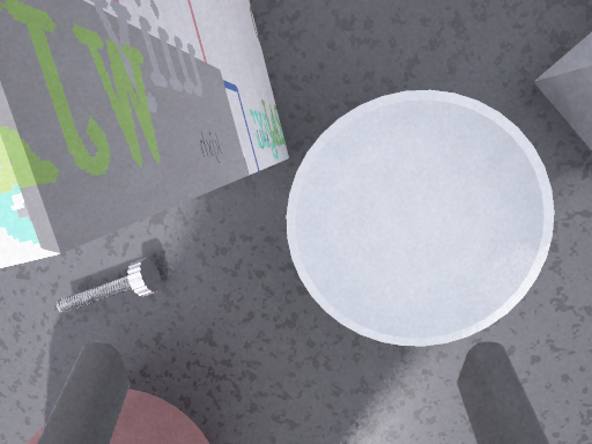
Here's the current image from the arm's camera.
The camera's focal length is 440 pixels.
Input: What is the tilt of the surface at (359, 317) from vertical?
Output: 27°.
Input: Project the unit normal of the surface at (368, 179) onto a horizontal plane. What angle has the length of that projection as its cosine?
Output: 88°.
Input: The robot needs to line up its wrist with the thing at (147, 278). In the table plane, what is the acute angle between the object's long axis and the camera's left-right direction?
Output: 21°.
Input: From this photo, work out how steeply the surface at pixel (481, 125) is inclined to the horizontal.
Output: 61°.
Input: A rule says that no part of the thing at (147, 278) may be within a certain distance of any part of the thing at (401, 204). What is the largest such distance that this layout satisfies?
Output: 6.0 centimeters.
